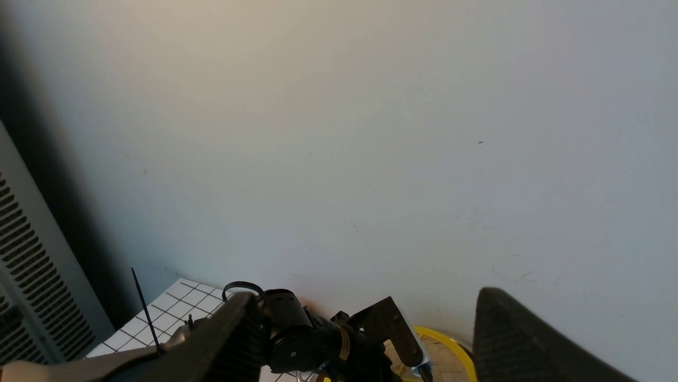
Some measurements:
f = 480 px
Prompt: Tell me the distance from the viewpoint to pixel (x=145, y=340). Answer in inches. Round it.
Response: 39 inches

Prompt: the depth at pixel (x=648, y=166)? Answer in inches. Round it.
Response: 19 inches

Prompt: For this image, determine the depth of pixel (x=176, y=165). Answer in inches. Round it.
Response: 36 inches

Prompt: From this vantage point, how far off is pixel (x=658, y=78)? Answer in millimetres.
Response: 445 millimetres

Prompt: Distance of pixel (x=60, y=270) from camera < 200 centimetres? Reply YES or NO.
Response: YES

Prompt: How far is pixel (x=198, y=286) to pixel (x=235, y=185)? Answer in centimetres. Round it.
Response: 39 centimetres

